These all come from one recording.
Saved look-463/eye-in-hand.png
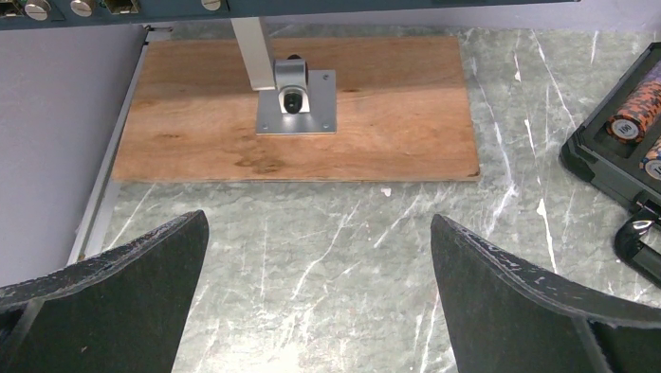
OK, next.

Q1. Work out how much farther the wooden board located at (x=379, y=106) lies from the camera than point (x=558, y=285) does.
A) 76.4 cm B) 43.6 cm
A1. B)

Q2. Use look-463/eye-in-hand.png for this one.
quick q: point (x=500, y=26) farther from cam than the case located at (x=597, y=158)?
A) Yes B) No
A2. A)

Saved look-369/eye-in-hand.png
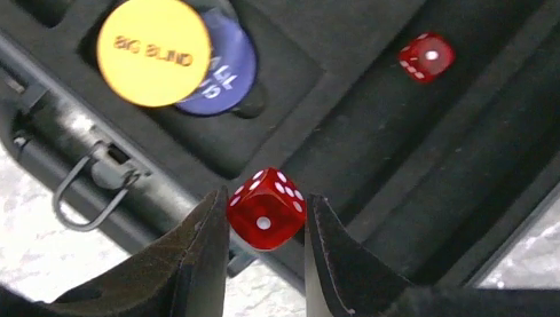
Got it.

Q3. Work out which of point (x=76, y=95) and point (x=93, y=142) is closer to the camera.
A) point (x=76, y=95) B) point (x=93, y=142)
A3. A)

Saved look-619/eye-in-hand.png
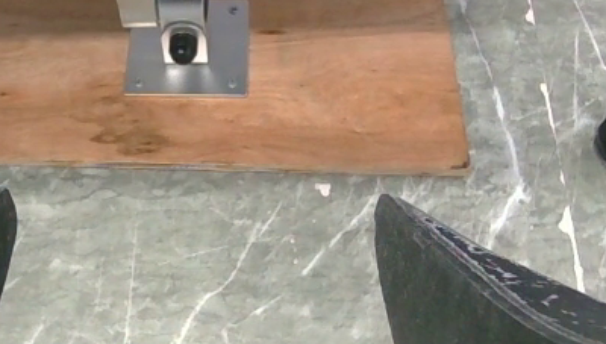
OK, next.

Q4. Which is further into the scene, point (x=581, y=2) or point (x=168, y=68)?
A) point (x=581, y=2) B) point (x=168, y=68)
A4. A)

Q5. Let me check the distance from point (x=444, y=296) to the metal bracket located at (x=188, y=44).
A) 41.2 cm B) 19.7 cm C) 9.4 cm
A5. A)

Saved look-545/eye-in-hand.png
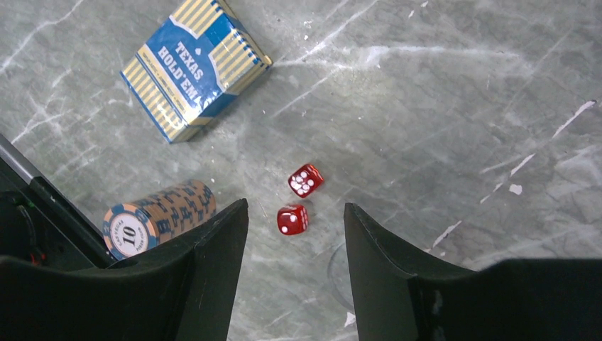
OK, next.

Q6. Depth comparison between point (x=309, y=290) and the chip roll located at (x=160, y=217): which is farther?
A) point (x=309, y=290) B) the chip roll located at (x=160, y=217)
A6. A)

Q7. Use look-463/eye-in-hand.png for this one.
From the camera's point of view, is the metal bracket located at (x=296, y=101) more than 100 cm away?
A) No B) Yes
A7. A)

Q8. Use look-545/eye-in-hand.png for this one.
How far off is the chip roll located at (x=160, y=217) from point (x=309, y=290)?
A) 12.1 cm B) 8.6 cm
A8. A)

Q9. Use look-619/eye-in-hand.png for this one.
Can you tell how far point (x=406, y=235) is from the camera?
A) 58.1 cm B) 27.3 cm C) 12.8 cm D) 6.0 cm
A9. C)

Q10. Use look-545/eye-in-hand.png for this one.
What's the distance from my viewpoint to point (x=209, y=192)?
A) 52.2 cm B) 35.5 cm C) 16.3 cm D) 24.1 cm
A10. D)

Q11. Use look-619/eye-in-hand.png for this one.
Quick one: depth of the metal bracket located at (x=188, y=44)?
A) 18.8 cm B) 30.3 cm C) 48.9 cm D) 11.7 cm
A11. C)

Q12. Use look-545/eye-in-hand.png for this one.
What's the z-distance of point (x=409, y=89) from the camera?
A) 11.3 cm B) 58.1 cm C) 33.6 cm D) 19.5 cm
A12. D)

